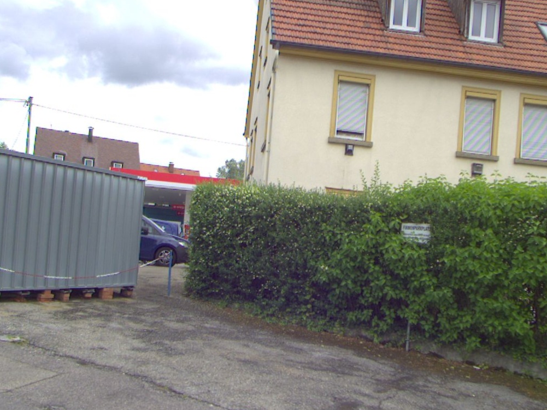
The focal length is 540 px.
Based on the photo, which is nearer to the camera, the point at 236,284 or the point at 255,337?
the point at 255,337

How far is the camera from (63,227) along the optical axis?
8.83 meters

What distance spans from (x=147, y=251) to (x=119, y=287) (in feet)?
25.1

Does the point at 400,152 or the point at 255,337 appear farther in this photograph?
the point at 400,152

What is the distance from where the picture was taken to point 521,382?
716 cm

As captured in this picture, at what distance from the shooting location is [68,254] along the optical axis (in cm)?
896

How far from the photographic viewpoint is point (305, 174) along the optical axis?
14601 millimetres

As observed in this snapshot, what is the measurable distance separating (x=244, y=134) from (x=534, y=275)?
1876cm

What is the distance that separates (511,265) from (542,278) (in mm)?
478

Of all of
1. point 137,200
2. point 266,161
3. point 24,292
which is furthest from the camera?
point 266,161

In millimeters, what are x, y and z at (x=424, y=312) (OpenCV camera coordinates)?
(2352, 1609, 8337)

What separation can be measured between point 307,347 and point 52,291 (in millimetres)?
4350

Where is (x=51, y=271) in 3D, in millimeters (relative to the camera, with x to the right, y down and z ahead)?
(-3628, 1036, 8644)

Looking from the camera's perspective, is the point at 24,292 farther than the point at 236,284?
No

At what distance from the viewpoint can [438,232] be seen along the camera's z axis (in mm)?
8234

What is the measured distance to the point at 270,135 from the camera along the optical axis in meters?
14.7

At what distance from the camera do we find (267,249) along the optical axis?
10.0 meters

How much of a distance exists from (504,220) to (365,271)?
2.28m

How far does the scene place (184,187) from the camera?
3860 cm

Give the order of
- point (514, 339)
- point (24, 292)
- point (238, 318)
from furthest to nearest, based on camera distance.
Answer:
point (238, 318) → point (24, 292) → point (514, 339)

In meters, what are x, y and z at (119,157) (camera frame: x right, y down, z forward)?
(-19.52, -5.71, 68.51)

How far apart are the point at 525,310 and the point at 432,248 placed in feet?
5.02

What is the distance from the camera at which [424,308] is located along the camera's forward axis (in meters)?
8.20
